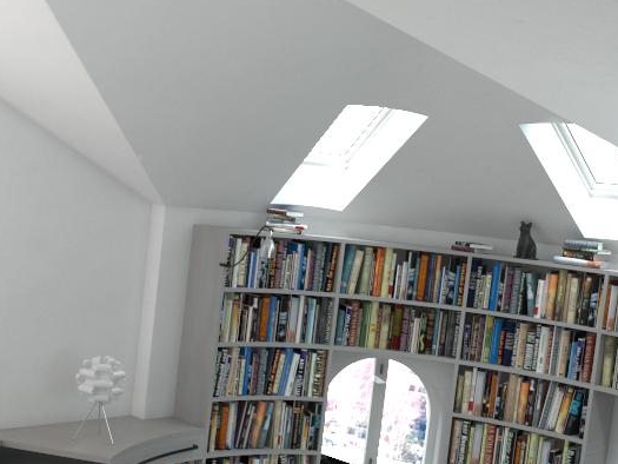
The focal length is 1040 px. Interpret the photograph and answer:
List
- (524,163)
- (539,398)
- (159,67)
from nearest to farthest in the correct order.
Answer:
(159,67), (524,163), (539,398)

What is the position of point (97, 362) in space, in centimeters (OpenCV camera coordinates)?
(-130, 80, 630)

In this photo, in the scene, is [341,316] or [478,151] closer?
[478,151]

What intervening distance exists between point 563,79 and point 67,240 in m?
3.90

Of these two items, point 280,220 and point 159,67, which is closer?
point 159,67

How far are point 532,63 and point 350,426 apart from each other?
21.2m

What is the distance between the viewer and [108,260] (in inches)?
269

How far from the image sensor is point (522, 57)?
11.4 feet

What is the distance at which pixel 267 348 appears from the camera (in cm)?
748

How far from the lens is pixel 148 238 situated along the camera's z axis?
709 cm

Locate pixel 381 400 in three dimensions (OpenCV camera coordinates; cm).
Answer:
(69, 161, 1006)

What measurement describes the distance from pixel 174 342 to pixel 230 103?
203cm

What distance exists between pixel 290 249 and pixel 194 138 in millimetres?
1586

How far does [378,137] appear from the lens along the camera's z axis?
7300mm

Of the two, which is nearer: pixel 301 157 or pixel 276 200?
pixel 301 157

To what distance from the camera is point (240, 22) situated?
5.18 metres

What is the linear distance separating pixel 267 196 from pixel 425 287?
4.43ft

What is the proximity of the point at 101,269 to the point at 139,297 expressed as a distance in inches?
15.8

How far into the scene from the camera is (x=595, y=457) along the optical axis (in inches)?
288

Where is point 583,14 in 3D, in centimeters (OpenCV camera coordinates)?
(78, -63, 312)

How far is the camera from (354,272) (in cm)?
758

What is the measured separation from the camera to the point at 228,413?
23.8 ft

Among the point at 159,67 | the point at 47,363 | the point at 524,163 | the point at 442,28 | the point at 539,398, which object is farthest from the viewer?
the point at 539,398
